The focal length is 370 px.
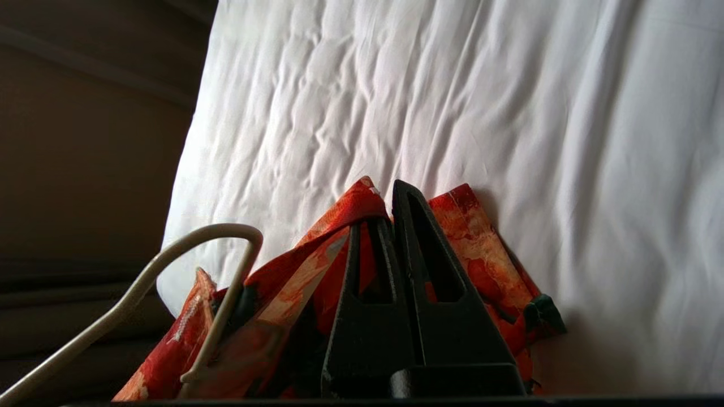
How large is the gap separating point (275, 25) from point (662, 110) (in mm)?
538

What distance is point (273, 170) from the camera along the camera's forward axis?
0.534 meters

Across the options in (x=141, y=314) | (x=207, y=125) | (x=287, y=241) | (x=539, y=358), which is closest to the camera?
(x=539, y=358)

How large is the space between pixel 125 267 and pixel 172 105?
68.5 centimetres

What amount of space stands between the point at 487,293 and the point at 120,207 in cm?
153.3

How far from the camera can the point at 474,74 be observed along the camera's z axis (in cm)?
34.8

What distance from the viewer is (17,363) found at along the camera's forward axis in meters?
1.197

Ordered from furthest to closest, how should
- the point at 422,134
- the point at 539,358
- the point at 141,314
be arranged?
the point at 141,314
the point at 422,134
the point at 539,358

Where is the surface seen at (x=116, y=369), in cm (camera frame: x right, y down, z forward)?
(-97.5, 65.0, 142.8)

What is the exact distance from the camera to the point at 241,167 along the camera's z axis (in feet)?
1.925

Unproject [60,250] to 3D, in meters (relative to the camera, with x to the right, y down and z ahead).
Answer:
(-1.106, 0.166, 1.317)

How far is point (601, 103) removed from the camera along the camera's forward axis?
0.276 m

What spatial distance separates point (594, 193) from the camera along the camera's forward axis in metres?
0.273

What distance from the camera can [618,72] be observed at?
27.0cm

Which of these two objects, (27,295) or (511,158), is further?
(27,295)

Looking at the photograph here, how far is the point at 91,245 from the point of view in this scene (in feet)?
4.525

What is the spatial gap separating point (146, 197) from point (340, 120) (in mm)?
1319

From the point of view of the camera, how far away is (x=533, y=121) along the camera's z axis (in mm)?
308

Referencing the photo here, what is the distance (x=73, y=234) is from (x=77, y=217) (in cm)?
6.7

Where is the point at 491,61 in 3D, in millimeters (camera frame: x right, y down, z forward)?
(120, -134, 337)

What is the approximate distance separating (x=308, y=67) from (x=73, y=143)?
1.184m

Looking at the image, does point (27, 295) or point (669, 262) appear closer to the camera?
point (669, 262)
